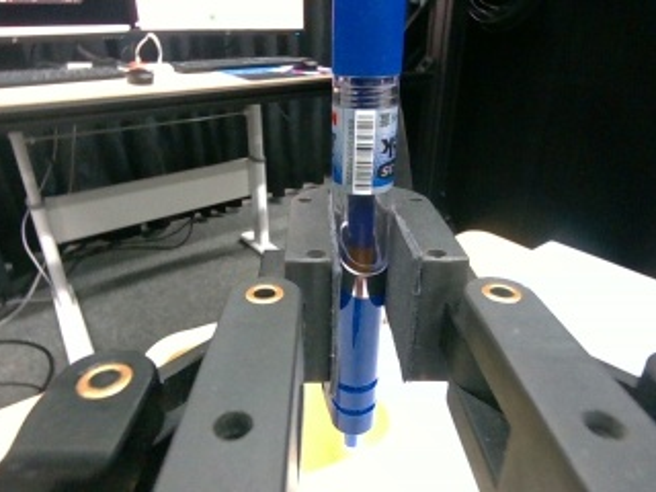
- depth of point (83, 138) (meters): 1.62
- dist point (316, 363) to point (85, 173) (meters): 1.85
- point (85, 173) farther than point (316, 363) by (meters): 1.58
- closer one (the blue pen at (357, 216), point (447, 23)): blue pen at (357, 216)
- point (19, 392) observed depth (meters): 1.16
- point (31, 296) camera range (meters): 1.56
